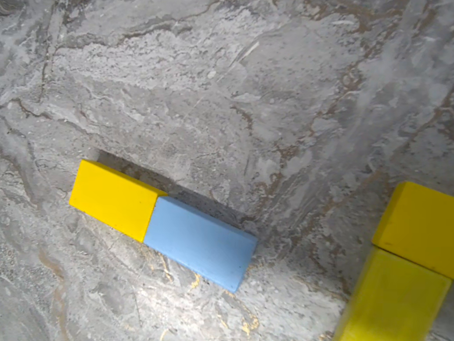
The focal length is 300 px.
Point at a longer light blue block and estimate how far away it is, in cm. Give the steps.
Location: (187, 235)
Edges: (150, 220), (247, 266)
Size in the image = sqrt((247 - 150)^2 + (266 - 220)^2) = 107 px
True size: about 6.0 cm
Distance from the camera = focal length * true size / size in the image = 300 * 6.0 / 107 = 16.8 cm
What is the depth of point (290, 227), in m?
0.161
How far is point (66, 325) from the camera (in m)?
0.213
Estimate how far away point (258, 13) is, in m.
0.172
